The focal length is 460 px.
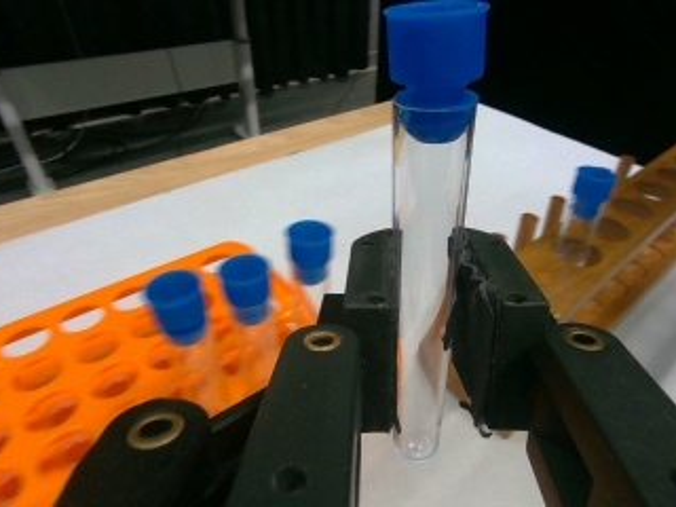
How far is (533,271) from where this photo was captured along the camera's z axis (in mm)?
189

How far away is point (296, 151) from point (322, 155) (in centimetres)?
6.1

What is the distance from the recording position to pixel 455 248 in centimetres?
7.6

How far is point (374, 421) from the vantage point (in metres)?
0.088

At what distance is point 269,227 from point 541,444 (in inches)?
12.25

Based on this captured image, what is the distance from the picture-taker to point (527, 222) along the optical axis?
24.6 cm

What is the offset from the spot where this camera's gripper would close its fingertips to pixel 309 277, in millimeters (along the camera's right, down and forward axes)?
(-30, 1, 53)

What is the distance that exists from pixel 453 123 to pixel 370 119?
548 millimetres

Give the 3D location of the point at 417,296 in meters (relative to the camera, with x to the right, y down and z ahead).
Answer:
(0.014, 0.008, 0.080)

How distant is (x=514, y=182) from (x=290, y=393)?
0.413 meters

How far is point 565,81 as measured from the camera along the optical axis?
3.210ft

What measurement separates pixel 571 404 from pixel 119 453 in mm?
57

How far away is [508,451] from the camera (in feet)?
0.706

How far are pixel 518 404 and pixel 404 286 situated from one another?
2.9 centimetres

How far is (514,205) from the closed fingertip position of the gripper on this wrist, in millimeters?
316

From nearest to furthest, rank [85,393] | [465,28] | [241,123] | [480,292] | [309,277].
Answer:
[465,28]
[480,292]
[309,277]
[85,393]
[241,123]

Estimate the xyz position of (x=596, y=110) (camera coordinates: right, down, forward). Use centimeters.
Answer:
(55.7, -30.8, 93.4)

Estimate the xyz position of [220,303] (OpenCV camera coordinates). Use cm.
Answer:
(-5.7, 2.4, 23.1)

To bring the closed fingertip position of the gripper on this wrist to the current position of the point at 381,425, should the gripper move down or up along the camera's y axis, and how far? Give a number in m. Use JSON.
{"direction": "down", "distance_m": 0.026}

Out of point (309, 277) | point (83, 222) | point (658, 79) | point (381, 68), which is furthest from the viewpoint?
point (381, 68)

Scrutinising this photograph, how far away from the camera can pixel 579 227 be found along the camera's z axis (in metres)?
0.193

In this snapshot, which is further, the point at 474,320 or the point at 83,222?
the point at 83,222

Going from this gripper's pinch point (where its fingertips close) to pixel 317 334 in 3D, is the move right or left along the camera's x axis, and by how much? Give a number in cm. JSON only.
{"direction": "left", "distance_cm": 2.4}

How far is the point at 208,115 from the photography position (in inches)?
83.94

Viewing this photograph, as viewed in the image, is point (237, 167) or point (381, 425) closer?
point (381, 425)

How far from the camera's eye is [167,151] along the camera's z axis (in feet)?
6.090

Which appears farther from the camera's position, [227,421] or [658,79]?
[658,79]
